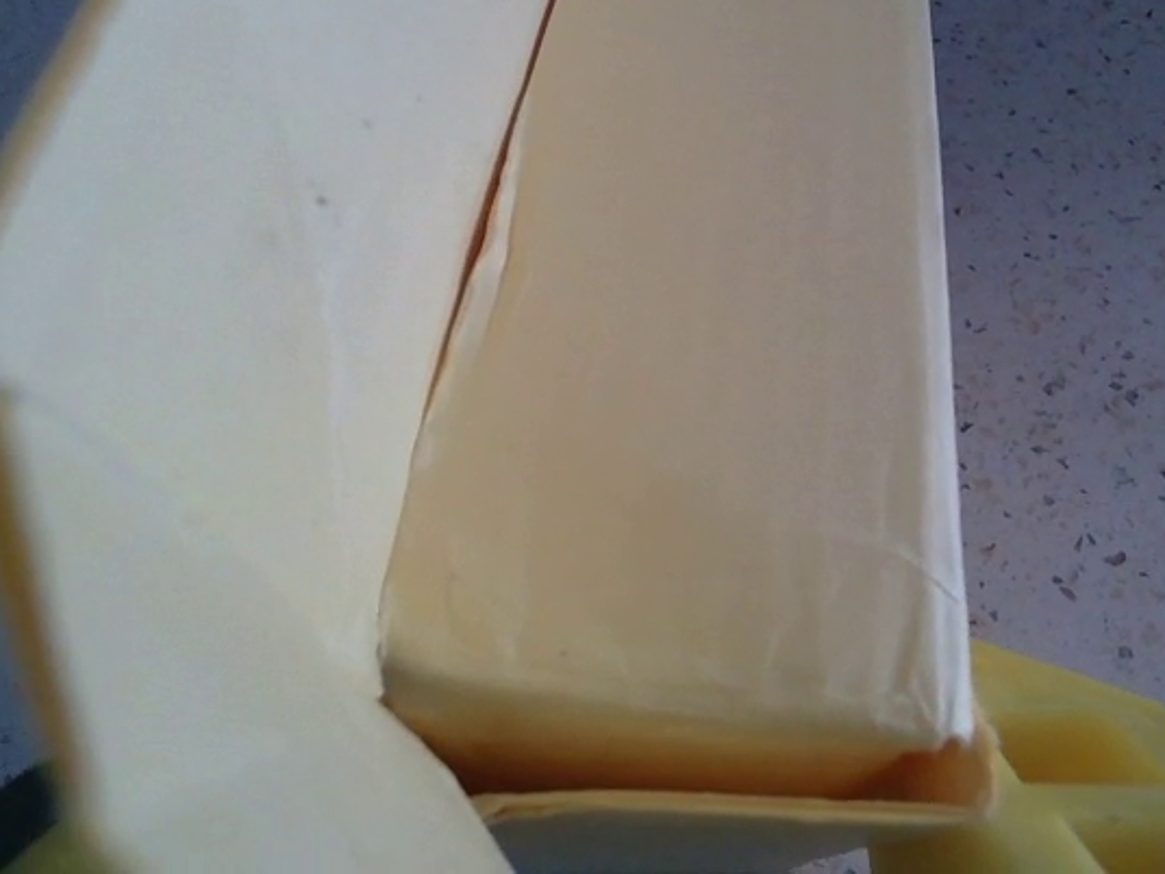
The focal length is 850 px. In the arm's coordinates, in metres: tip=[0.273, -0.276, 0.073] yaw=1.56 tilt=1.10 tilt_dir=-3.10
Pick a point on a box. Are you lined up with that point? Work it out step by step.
Box: at (700, 377)
Spot straight below the gripper: (667, 661)
Offset right in the picture: about 0.007 m
Offset up in the picture: about 0.017 m
Picture right, in the arm's axes = (cos(yaw), sin(yaw)) = (cos(1.56), sin(1.56)) = (0.011, 1.000)
Picture up, in the arm's axes = (-sin(yaw), cos(yaw)) = (-1.000, 0.011)
Move = offset right * picture right + offset up * picture up = 0.007 * (0.011, 1.000) + 0.017 * (-1.000, 0.011) = (-0.017, 0.007) m
Target = tip + move = (0.273, -0.276) + (-0.017, 0.007) = (0.256, -0.269) m
Length of the move = sqrt((-0.017)^2 + 0.007^2) = 0.018 m
Lined up (within 0.02 m)? 0.018 < 0.02, so yes
